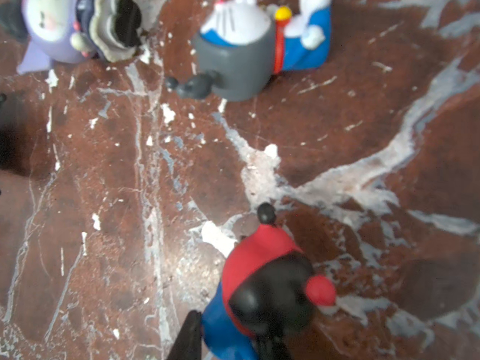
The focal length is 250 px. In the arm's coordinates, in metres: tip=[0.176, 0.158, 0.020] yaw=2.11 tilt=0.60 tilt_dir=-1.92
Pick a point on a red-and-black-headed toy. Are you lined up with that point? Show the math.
Red-and-black-headed toy: pixel (270, 291)
Going straight down, the gripper lands at: (223, 322)
Offset right in the image: about 0.023 m
Offset up in the image: about 0.022 m
Image right, in the arm's axes = (cos(yaw), sin(yaw)) = (cos(2.11), sin(2.11)) = (-0.513, 0.858)
Image up, in the arm's axes = (-sin(yaw), cos(yaw)) = (-0.858, -0.513)
Move = offset right * image right + offset up * image up = 0.023 * (-0.513, 0.858) + 0.022 * (-0.858, -0.513) = (-0.031, 0.008) m
New position = tip + move = (0.176, 0.158) + (-0.031, 0.008) = (0.145, 0.166) m
Length of the move = sqrt((-0.031)^2 + 0.008^2) = 0.032 m
Lined up (within 0.02 m)? 0.032 >= 0.02, so no
